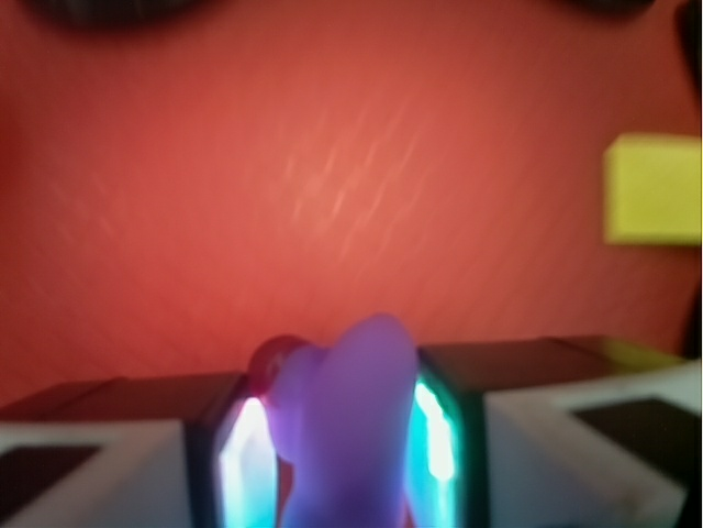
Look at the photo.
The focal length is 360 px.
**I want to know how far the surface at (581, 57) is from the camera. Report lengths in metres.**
0.110 metres

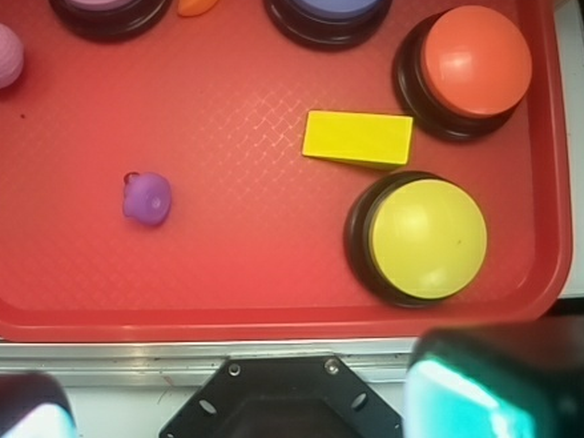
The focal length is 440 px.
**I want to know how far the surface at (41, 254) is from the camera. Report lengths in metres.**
0.268 metres

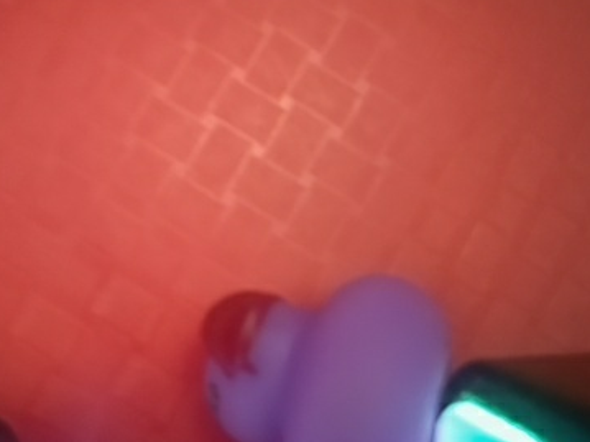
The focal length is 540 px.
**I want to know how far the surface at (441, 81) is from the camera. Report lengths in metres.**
0.092 metres

